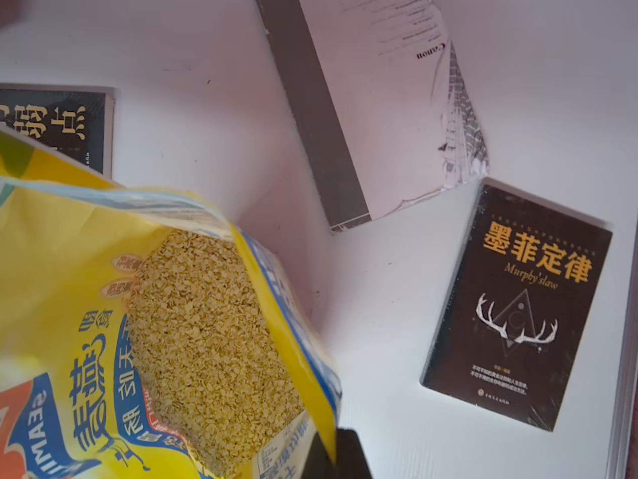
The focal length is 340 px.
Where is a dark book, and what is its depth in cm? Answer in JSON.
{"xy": [533, 258], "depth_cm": 35.7}
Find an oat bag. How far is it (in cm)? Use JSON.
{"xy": [21, 459], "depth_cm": 15.2}
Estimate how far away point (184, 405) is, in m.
0.265
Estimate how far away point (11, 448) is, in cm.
14.9
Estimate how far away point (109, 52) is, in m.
0.352
